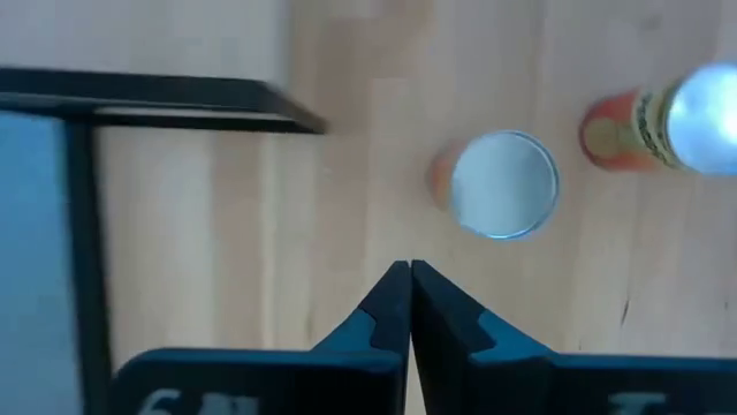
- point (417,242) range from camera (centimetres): 33.4
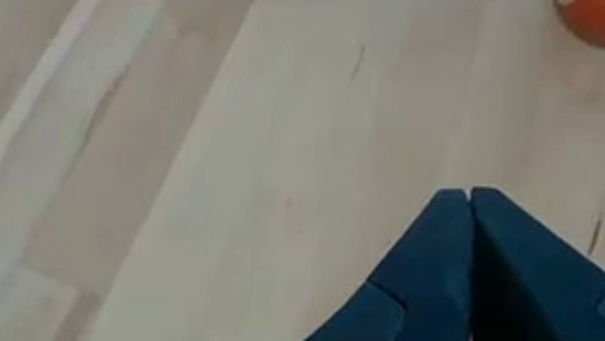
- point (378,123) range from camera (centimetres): 43.3
